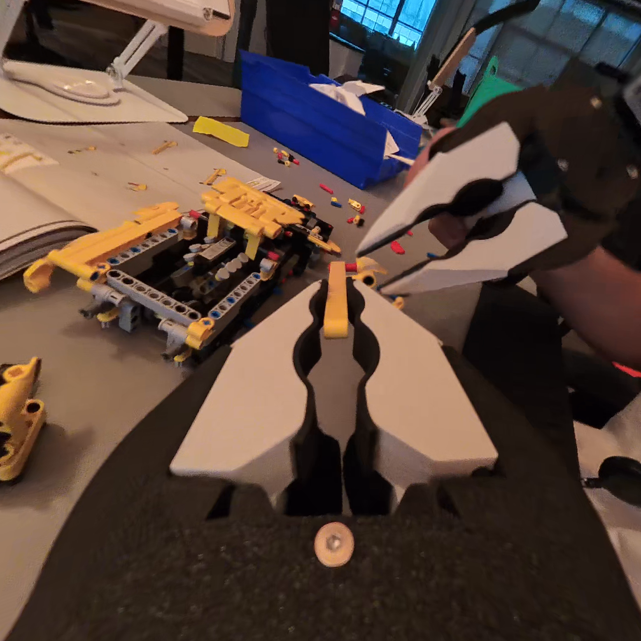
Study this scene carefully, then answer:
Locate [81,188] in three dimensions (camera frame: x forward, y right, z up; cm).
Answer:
(28.7, -19.6, 11.0)

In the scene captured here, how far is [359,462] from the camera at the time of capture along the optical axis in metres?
0.197

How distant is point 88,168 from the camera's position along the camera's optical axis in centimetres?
31.6

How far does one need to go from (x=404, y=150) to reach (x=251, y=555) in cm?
74.3

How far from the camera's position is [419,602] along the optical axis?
0.144 feet

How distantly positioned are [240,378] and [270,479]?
2.7cm

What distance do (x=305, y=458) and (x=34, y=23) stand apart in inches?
110.08

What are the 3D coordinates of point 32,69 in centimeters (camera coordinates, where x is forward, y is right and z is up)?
(43.9, -36.0, 31.7)

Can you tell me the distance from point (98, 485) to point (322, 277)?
0.277 m

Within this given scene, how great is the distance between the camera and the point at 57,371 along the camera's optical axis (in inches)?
7.30

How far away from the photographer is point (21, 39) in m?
2.028

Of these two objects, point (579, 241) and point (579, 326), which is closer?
point (579, 241)

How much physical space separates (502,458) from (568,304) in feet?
1.088

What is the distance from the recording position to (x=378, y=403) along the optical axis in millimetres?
77

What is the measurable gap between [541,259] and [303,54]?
1.561m

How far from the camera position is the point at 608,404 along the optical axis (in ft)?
1.250

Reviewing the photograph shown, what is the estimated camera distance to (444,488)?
6.0cm

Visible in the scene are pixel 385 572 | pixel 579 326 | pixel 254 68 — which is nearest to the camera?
pixel 385 572

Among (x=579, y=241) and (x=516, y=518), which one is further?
(x=579, y=241)

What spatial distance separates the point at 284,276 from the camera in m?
0.291

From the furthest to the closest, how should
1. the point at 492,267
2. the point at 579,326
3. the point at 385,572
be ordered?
the point at 579,326
the point at 492,267
the point at 385,572

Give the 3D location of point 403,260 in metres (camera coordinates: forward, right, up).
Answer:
(0.411, 0.107, 0.077)

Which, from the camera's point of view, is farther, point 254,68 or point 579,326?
point 254,68
